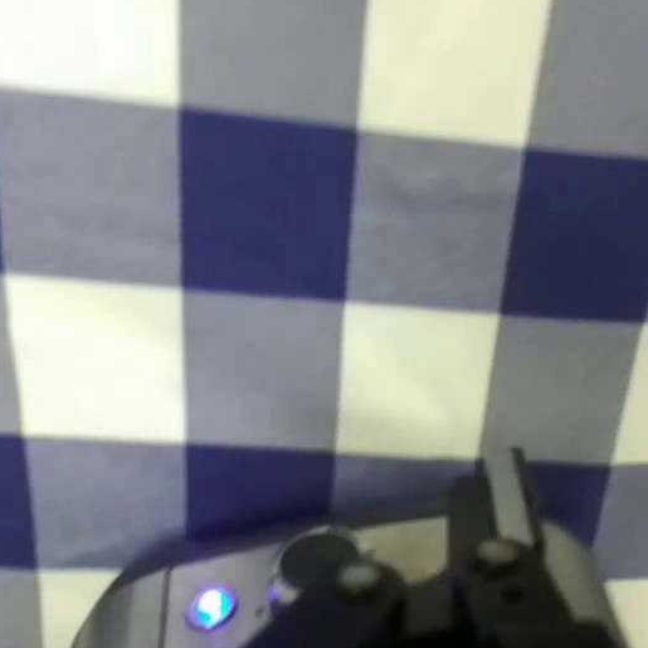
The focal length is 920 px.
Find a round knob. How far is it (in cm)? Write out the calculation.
Pixel: (305, 556)
Edges: (272, 581), (353, 535)
Size in the image = √((353 − 272)² + (581 − 535)²) = 93 px
Actual size ≈ 2.1 cm
Depth = focal length × actual size / size in the image = 920 × 2.1 / 93 = 20.8 cm
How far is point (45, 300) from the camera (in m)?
0.214
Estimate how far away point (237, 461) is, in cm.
24.2
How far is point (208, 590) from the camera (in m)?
0.223
